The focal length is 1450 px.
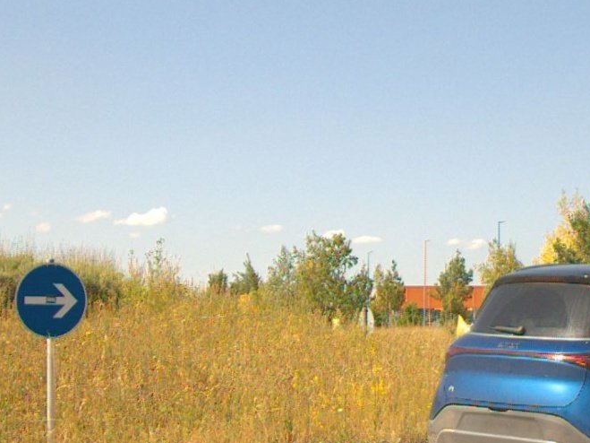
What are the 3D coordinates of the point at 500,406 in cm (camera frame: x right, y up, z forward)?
(129, -111, 899)

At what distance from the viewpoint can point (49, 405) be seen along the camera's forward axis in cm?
1379

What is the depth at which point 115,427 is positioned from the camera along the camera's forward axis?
13.4m

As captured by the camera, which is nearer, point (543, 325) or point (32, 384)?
point (543, 325)

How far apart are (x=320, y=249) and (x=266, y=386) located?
61.1 meters

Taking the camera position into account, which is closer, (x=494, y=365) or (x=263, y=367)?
(x=494, y=365)

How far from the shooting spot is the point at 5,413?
12.7 metres

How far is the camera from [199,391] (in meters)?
14.7

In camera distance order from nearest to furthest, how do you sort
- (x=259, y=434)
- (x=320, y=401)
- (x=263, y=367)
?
(x=259, y=434) → (x=320, y=401) → (x=263, y=367)

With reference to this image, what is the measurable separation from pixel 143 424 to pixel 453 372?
3.84 meters

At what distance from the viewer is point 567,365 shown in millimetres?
8866

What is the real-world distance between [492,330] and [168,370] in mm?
6102

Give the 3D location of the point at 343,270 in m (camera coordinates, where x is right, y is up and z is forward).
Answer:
(2.56, -2.44, 76.20)

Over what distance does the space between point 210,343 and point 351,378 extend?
7.65ft

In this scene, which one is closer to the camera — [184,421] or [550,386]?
[550,386]

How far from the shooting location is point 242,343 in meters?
16.6

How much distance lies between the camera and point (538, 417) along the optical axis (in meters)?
8.85

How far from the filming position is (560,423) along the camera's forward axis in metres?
8.76

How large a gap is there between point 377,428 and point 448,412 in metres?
3.90

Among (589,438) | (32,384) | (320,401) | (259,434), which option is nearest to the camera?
(589,438)

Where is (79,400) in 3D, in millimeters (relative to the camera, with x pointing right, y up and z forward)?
(-2073, -1641, 13982)

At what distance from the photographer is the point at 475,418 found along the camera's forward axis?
913cm

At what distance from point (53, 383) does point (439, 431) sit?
6.10 m
